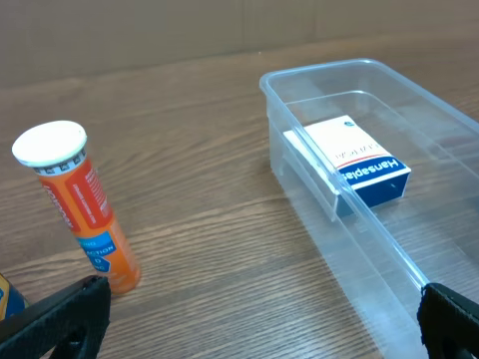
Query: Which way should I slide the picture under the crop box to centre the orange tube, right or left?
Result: Right.
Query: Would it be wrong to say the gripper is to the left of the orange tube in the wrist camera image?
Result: Yes.
